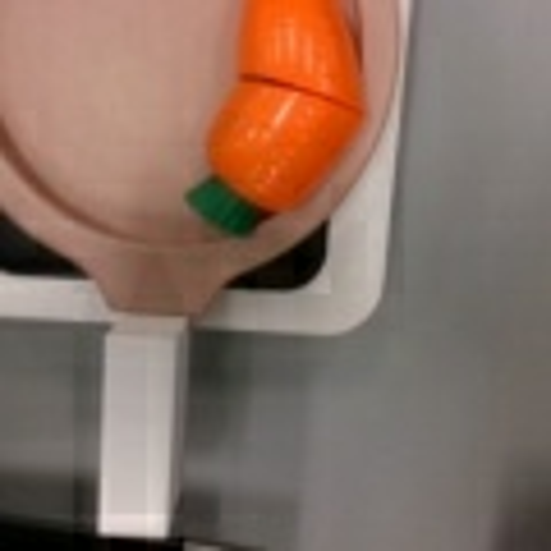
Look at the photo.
The orange toy carrot at column 286, row 117 or the pink plate at column 103, row 140: which one is nearer the camera? Tell me briefly. I'd say the orange toy carrot.
How far into the scene is the white handle at column 140, row 424, counting from the camera (metres)? Round it. Tell me briefly. Approximately 0.19 m.
camera to pixel column 484, row 383 distance pls
Report lengths in metres. Round it. Tell me briefly. 0.27 m from the camera.
